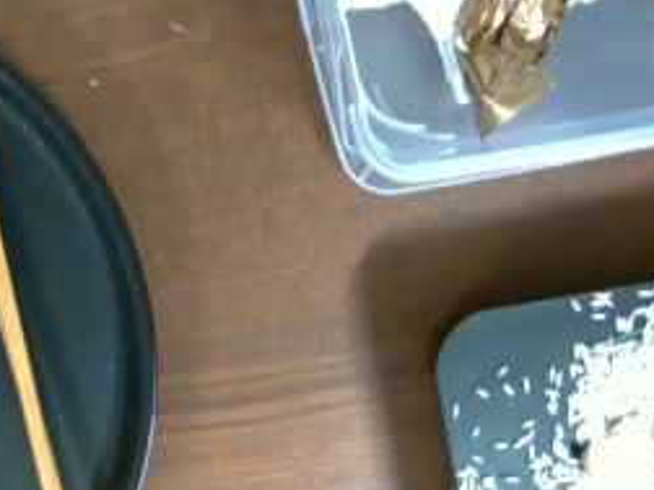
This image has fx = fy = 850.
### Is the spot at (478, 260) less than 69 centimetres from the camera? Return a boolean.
true

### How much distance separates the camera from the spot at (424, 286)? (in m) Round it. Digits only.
0.40

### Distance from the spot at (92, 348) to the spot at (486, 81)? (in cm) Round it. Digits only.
21

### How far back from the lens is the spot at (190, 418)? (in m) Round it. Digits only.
0.39

